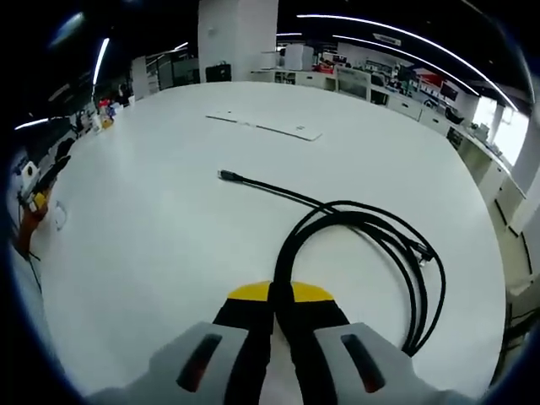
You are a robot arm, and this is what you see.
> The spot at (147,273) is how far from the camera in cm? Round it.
12 centimetres
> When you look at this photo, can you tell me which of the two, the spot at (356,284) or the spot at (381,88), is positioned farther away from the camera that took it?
the spot at (381,88)
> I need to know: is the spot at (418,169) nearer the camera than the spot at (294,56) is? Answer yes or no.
yes
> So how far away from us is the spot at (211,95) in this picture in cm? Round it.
63 centimetres
